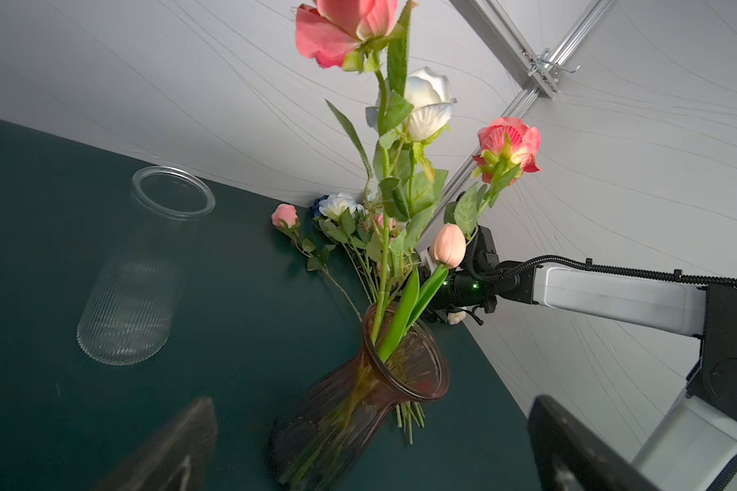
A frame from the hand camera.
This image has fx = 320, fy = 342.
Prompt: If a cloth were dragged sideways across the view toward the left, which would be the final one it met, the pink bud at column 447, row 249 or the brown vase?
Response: the brown vase

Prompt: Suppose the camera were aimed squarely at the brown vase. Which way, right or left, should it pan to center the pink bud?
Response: right

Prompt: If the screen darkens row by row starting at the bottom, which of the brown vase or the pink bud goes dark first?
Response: the brown vase

